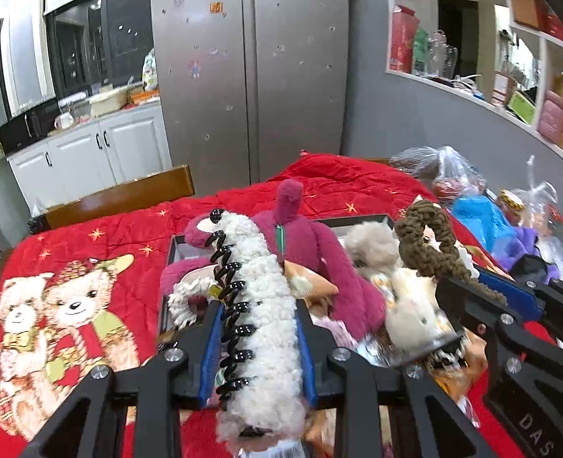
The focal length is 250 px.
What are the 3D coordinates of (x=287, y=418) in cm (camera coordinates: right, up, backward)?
(0.3, -6.0, -6.3)

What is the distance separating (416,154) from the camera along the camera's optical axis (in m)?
0.600

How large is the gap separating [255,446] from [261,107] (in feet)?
3.907

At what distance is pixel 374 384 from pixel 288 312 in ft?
0.155

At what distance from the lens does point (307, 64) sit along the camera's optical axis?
0.983 m

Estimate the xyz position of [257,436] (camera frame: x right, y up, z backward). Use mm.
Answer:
(-6, -68, -62)

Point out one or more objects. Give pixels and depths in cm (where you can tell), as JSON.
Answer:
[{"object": "tray", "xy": [175, 254]}, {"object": "red blanket", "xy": [60, 263], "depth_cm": 29.3}, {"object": "pink plush bear", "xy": [305, 238], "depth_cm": 26.2}, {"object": "black coil hair tie", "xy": [234, 307]}, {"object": "scrunchie", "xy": [427, 242]}, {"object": "silver fridge", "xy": [248, 71], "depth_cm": 94.2}]

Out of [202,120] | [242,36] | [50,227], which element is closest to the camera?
[50,227]

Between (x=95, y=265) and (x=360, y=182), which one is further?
(x=360, y=182)

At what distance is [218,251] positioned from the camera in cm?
12.3

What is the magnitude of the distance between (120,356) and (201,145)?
106.3 centimetres

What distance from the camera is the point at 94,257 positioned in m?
0.309

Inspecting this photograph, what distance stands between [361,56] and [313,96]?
13.39 inches

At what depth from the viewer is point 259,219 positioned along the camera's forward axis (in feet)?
0.895

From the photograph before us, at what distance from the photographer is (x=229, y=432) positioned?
0.063 metres

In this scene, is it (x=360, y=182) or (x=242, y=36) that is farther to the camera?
(x=242, y=36)

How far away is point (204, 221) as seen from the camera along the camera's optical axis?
289mm

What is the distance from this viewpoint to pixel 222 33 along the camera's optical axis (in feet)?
2.612
